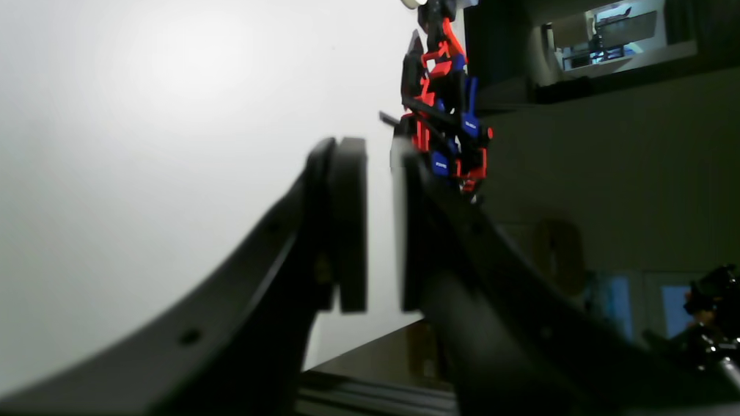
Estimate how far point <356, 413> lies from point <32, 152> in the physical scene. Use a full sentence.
Point <356, 413> lies at a distance from point <32, 152> of about 483 mm.

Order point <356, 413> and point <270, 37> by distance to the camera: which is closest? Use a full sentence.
Between point <356, 413> and point <270, 37>, the one more in the foreground is point <270, 37>.

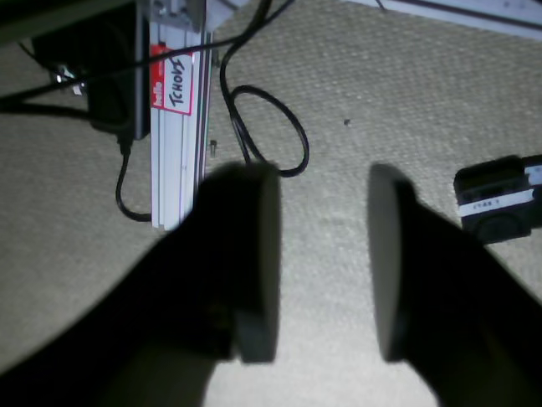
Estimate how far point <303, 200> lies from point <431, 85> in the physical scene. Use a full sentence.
Point <303, 200> lies at a distance from point <431, 85> of about 250 mm.

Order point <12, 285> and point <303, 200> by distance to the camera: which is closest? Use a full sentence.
Between point <12, 285> and point <303, 200>, the one more in the foreground is point <303, 200>.

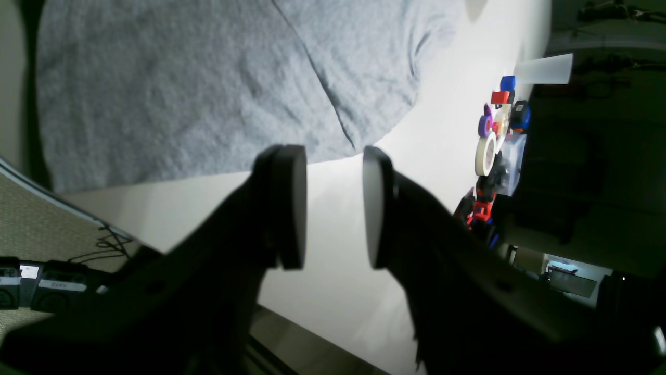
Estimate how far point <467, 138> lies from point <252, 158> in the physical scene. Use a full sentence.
Point <467, 138> lies at a distance from point <252, 158> of about 567 mm.

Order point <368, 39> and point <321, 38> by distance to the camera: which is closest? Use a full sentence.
Between point <368, 39> and point <321, 38>, the one more in the foreground is point <321, 38>.

